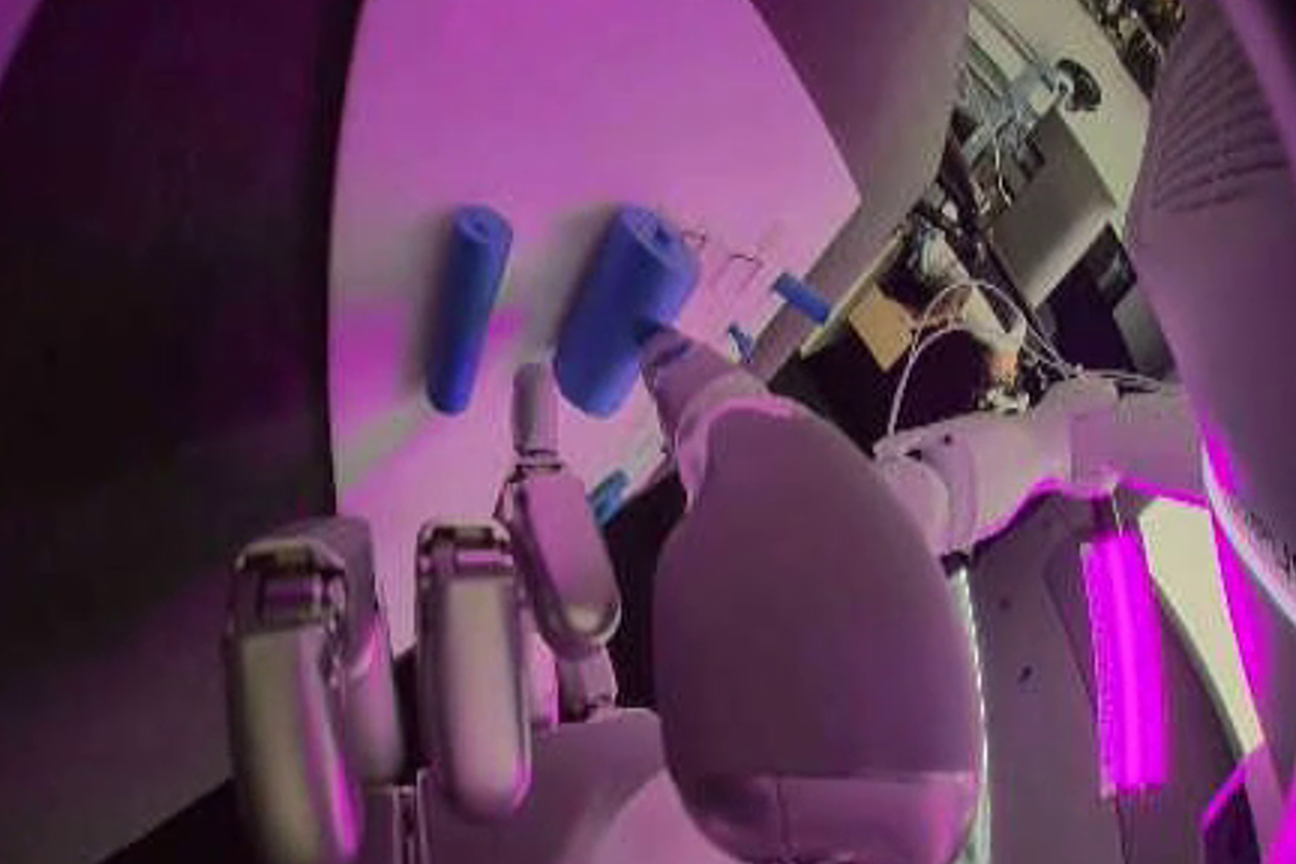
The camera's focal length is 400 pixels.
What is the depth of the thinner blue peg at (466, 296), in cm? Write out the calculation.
True size ≈ 4.9 cm
Edge pixels: (440, 413), (487, 209)
Size in pixels = √((487 − 440)² + (413 − 209)²) = 209 px
Depth = focal length × true size ÷ size in pixels = 400 × 4.9 ÷ 209 = 9.4 cm
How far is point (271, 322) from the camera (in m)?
0.07
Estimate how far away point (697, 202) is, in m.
0.15
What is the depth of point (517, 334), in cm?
13.5
